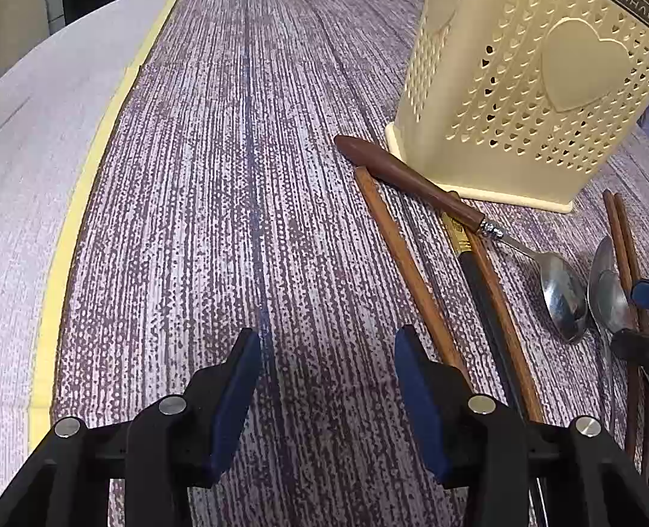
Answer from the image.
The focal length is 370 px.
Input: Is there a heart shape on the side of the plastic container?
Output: Yes, a heart shape stands out on its perforated side.
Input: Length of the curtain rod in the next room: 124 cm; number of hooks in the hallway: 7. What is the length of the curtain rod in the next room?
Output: 124 cm
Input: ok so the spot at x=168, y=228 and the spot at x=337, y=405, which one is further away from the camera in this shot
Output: spot at x=168, y=228
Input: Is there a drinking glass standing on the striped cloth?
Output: No, there isn't.
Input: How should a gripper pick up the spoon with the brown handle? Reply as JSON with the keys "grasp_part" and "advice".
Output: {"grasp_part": "brown handle", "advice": "Close the jaws across the handle and lift gently, as it rests over other utensils."}
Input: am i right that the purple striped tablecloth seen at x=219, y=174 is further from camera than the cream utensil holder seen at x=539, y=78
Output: yep
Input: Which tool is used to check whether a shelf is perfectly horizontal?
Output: A spirit level
